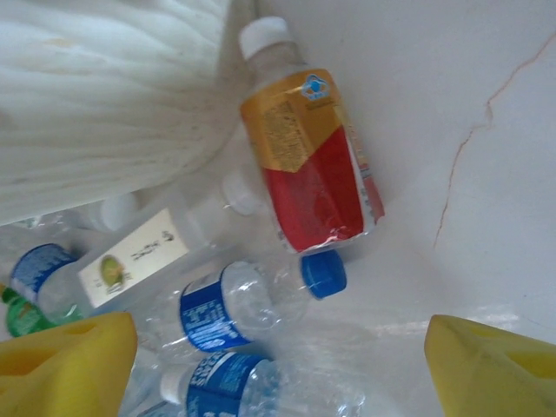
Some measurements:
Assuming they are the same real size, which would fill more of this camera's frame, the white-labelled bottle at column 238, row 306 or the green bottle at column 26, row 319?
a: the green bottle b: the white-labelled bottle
b
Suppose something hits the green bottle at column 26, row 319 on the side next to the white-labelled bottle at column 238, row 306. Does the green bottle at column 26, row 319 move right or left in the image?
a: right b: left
b
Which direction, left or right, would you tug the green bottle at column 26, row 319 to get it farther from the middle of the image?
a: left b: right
a
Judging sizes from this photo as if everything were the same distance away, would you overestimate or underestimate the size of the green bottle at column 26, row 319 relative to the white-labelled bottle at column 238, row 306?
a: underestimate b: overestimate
a
